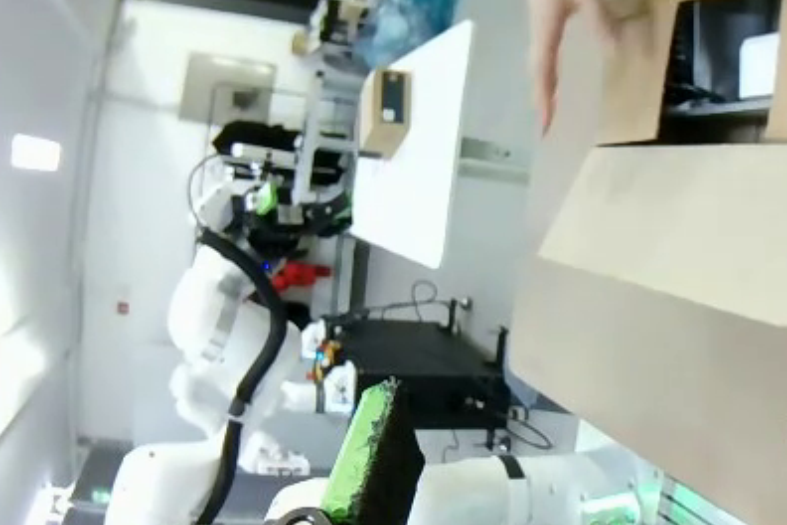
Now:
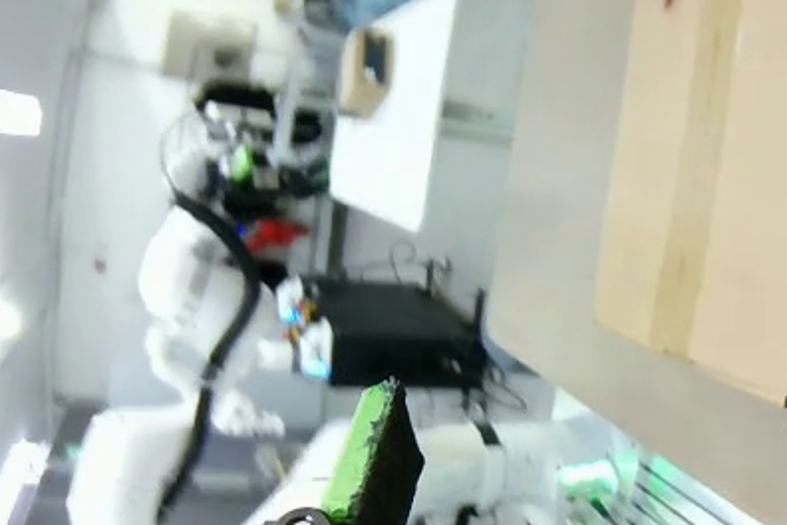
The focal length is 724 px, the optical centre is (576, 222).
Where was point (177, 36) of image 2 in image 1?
[195, 79]
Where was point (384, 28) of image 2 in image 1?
[402, 68]
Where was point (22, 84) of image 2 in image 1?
[42, 127]
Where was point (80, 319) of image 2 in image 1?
[103, 359]
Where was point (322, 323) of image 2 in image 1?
[346, 363]
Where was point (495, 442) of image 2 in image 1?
[519, 475]
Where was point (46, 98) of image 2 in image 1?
[66, 140]
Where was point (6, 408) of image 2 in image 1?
[32, 447]
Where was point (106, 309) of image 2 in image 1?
[129, 349]
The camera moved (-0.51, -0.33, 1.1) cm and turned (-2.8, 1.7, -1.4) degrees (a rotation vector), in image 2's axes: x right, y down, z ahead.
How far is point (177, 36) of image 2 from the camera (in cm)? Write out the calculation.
Same point in image 1: (195, 79)
Lens distortion: too large to triangulate
Depth ≈ 436.7 cm
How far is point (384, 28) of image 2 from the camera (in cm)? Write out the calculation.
Same point in image 1: (402, 68)
Lens distortion: too large to triangulate
Depth ≈ 202.2 cm
